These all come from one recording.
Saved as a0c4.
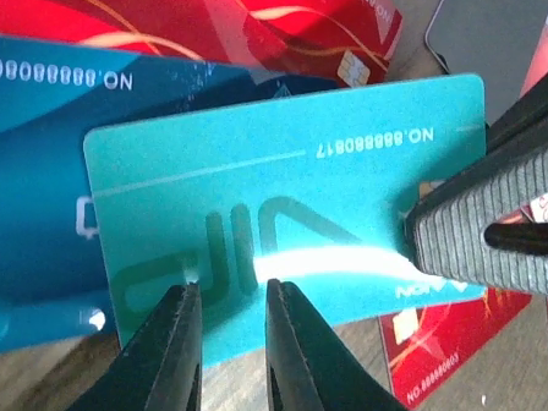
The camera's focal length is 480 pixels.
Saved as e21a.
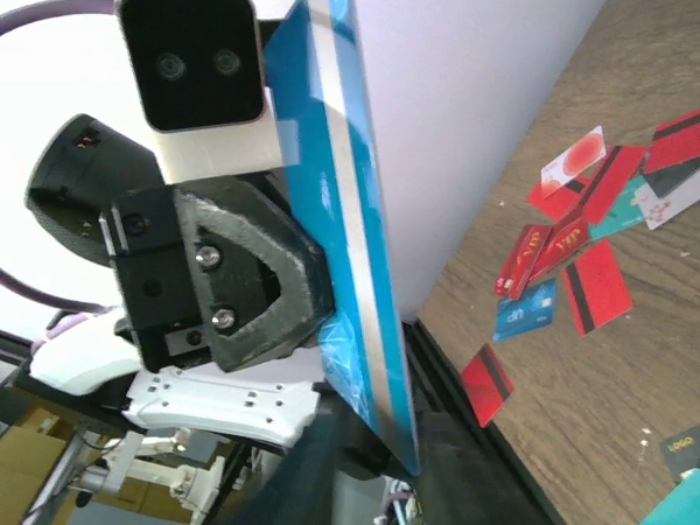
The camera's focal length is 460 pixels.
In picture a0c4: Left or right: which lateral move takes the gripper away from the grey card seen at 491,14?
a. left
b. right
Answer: a
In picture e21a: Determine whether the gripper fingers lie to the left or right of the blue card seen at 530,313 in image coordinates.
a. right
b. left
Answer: b
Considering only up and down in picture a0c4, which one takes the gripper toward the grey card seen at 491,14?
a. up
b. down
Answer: a
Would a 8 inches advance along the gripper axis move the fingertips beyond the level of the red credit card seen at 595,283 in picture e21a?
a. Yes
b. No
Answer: b
